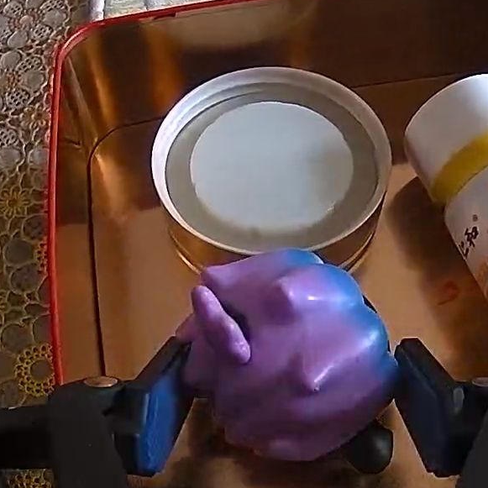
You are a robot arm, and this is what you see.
With image x growing to the right, if the target is the purple toy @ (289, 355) and the gripper is at the white lid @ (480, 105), is the error (target x minus gripper x) negative or positive?
A. positive
B. negative

B

Right or left: which direction should I push the white lid to close its gap with the photo's centre line?
A. left
B. right

A

If the photo were a map with north at the top, would the purple toy be south of the white lid?
A. no
B. yes

B

If a torch held at the camera lights two identical objects, which ends up lit more weakly, the purple toy or the white lid?
A. the white lid
B. the purple toy

A

If y grows downward from the top of the photo, does the white lid have a bigger y than the purple toy?
A. yes
B. no

B

